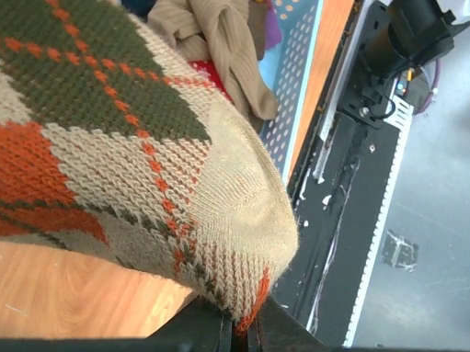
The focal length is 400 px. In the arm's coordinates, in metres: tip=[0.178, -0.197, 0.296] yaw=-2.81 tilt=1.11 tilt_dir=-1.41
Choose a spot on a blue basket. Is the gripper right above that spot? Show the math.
Blue basket: at (286, 63)
Going straight down, the gripper lands at: (238, 274)
Error right in the picture ≈ 0.136 m
Error up in the picture ≈ 0.279 m
Picture right, in the arm's axes = (cos(yaw), sin(yaw)) = (cos(-2.81), sin(-2.81)) = (-0.946, -0.326)
Picture up, in the arm's axes = (-sin(yaw), cos(yaw)) = (0.326, -0.946)
Move = error right · picture right + error up · picture up = 0.136 · (-0.946, -0.326) + 0.279 · (0.326, -0.946) = (-0.038, -0.308) m
New position = tip + move = (0.178, -0.197) + (-0.038, -0.308) = (0.140, -0.505) m
Distance to move = √((-0.038)² + (-0.308)²) = 0.310 m
Lined up (within 0.02 m)? 0.310 ≥ 0.02, so no
